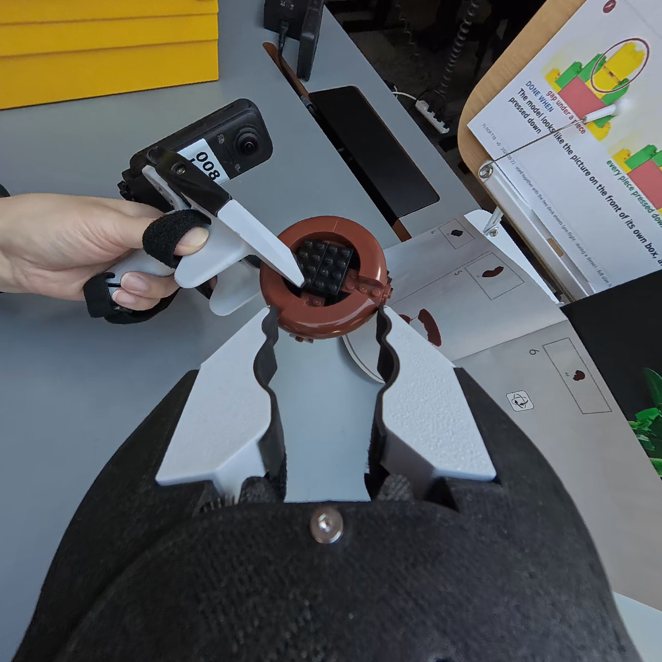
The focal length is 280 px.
nearer of pixel (194, 99) and pixel (540, 144) - pixel (540, 144)
pixel (97, 205) → pixel (194, 99) length - 33.0 centimeters
camera-nearest of pixel (269, 79) and pixel (557, 361) - pixel (557, 361)
pixel (619, 404) depth value - 18.2 centimeters
pixel (97, 205) depth - 16.9 centimeters
